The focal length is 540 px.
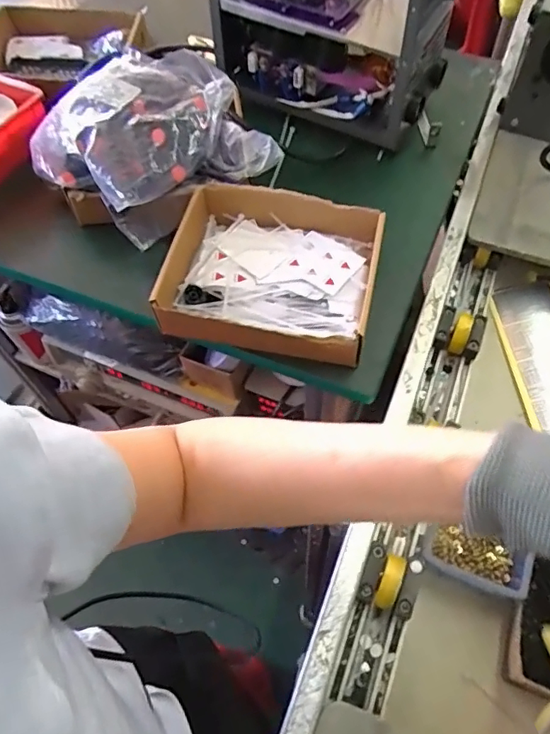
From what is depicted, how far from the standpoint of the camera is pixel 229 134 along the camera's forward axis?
2.157ft

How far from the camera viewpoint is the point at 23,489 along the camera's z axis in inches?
8.11

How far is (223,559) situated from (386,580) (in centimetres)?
82.1

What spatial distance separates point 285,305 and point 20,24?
661mm

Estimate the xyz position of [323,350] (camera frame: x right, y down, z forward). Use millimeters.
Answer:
(49, -16, 530)

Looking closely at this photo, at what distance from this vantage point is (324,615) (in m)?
0.430

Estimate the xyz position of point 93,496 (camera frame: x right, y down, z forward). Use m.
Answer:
(-0.089, 0.064, 0.271)

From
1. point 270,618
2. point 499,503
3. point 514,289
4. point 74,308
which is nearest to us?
point 499,503

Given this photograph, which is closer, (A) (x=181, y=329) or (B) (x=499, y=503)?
(B) (x=499, y=503)

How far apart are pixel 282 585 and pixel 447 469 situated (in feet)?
3.423

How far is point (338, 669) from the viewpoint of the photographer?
1.477 ft

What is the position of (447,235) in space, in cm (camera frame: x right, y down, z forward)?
(21.2, -16.1, 64.8)

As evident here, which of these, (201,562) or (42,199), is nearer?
(42,199)

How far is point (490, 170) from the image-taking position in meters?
0.716

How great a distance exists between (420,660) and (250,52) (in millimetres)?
753

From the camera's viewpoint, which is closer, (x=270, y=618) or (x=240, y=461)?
(x=240, y=461)

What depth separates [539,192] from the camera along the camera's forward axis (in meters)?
0.692

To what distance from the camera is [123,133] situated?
0.579 meters

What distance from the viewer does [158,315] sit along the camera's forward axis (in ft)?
1.800

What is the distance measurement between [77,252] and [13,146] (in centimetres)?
15.5

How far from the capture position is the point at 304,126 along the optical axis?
2.509 feet

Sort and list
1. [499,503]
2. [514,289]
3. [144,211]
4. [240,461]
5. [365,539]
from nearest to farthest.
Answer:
[499,503]
[240,461]
[365,539]
[144,211]
[514,289]

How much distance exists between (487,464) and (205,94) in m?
0.578
